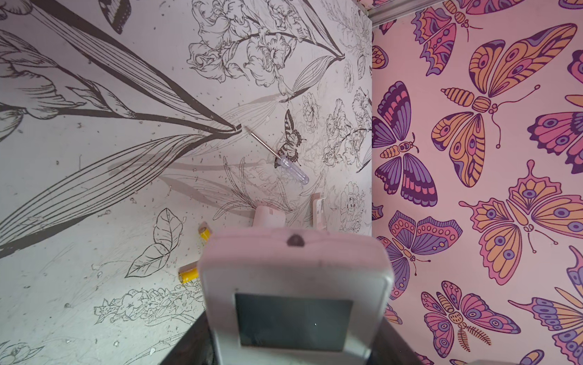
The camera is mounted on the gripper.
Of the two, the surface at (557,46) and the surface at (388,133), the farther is the surface at (388,133).
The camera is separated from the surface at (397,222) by 696 mm.
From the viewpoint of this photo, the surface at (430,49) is 600 mm away.
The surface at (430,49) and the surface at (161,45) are 633 mm apart.
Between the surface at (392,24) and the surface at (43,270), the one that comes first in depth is the surface at (43,270).
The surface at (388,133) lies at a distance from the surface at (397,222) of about 248 mm.
